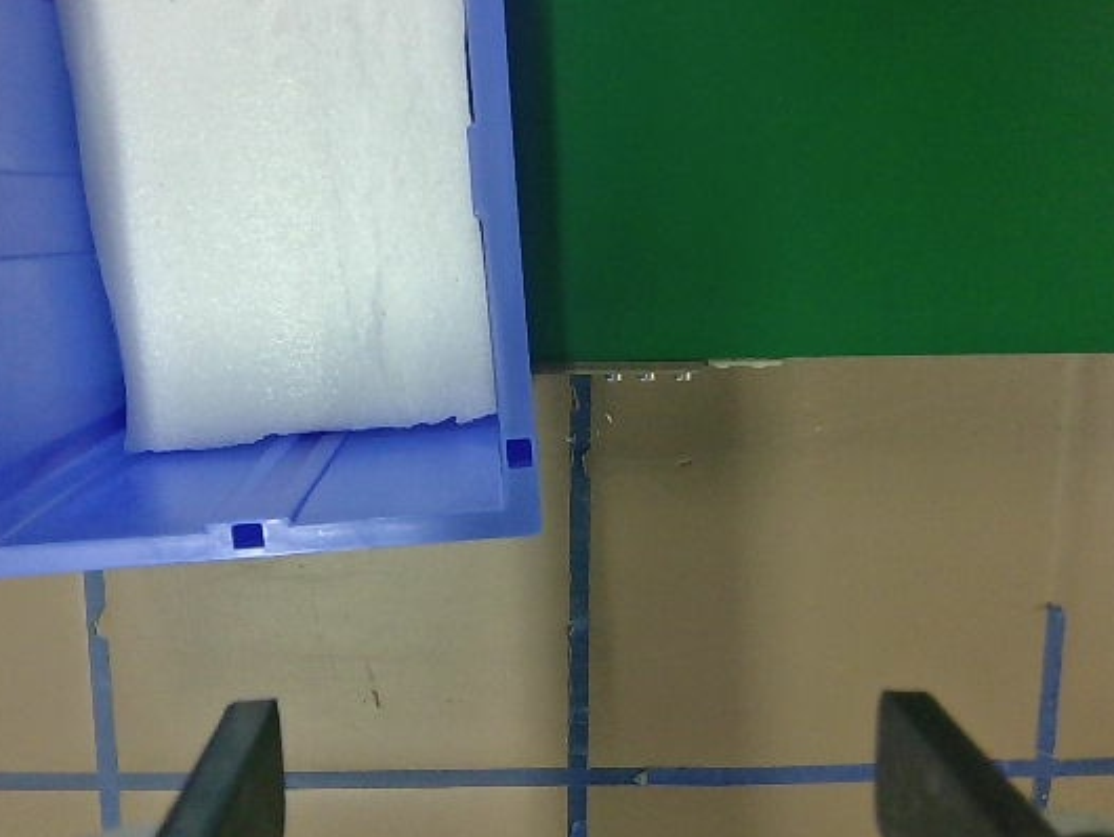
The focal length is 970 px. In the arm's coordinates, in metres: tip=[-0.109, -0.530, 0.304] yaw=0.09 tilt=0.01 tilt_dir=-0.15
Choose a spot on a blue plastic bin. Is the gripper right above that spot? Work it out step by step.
Blue plastic bin: pixel (49, 493)
Going straight down, the gripper lands at: (529, 481)
Offset right in the image ≈ -0.181 m
Offset up in the image ≈ -0.009 m
Image right, in the arm's axes = (cos(yaw), sin(yaw)) = (cos(0.09), sin(0.09)) = (0.996, 0.090)
Image up, in the arm's axes = (-sin(yaw), cos(yaw)) = (-0.090, 0.996)
Move = offset right × image right + offset up × image up = -0.181 × (0.996, 0.090) + (-0.009) × (-0.090, 0.996) = (-0.179, -0.025) m
New position = tip + move = (-0.109, -0.530) + (-0.179, -0.025) = (-0.288, -0.555) m
Distance to move = √((-0.179)² + (-0.025)²) = 0.181 m
Lined up (within 0.02 m)? 0.181 ≥ 0.02, so no
